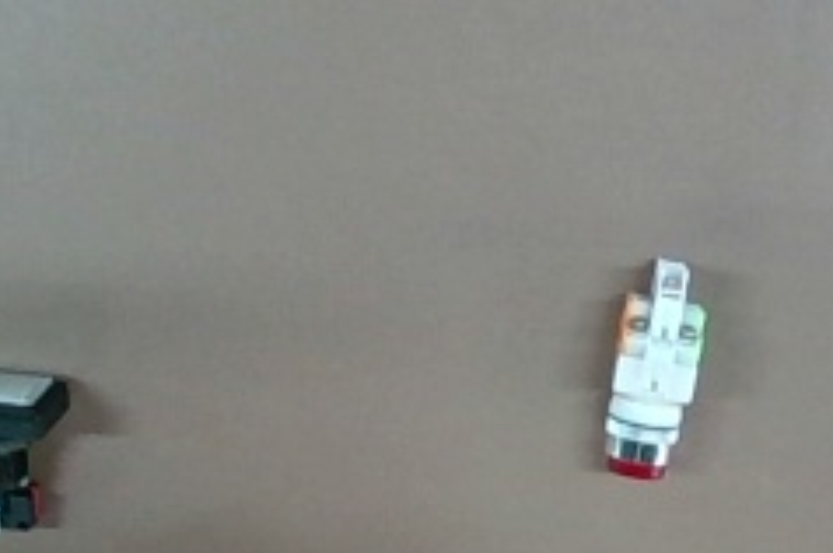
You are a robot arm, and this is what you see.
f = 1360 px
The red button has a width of 3.1 cm.
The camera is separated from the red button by 50.3 cm.
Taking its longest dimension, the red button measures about 8.4 cm.
